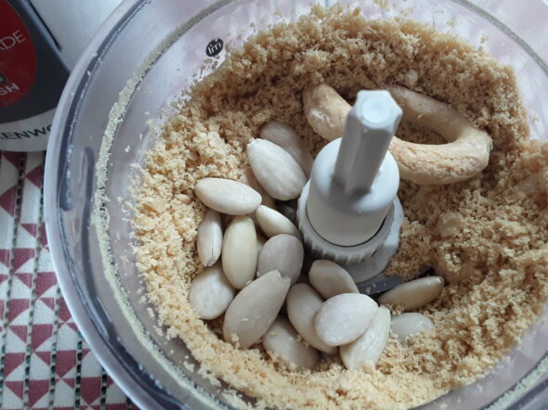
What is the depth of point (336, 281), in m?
0.155
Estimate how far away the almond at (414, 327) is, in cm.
15.8
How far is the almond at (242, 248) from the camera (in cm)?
15.7
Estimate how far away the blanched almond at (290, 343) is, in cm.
15.3
